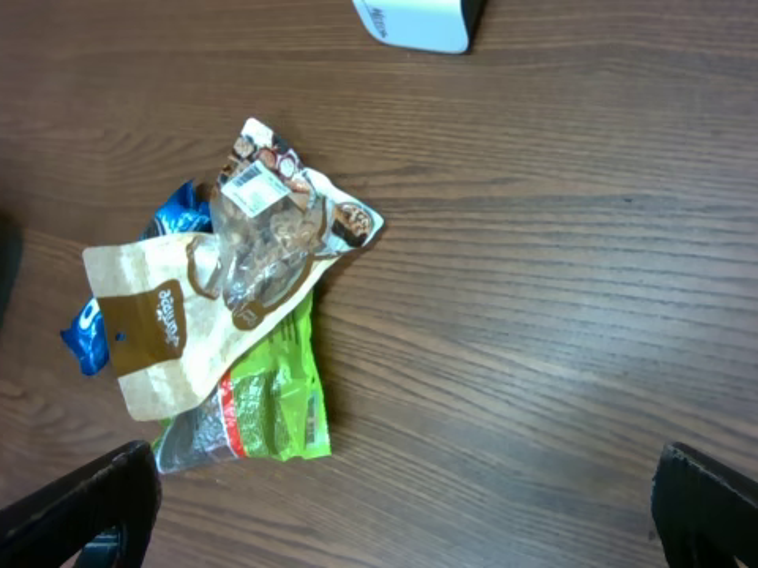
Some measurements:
> If you push the blue Oreo pack at column 183, row 213 sideways from its left side, as seen from the camera, does it move toward the gripper or away from the gripper?
toward the gripper
> Answer true or false: in the wrist camera view, the gripper is to the right of the blue Oreo pack at column 183, row 213.
true
> If rows were numbered upward starting from the bottom edge, which of the green packet at column 258, row 418 or the blue Oreo pack at column 183, row 213 would be in a higher-numbered row?
the blue Oreo pack
